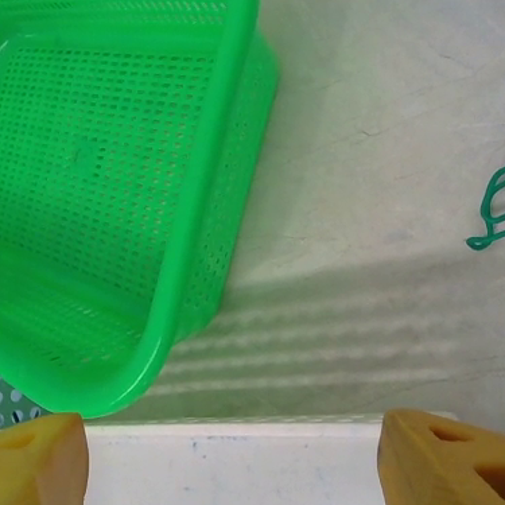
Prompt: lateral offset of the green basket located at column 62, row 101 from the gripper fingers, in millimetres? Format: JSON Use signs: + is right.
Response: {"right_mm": -135}

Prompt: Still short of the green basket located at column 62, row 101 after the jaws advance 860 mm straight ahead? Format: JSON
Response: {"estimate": false}

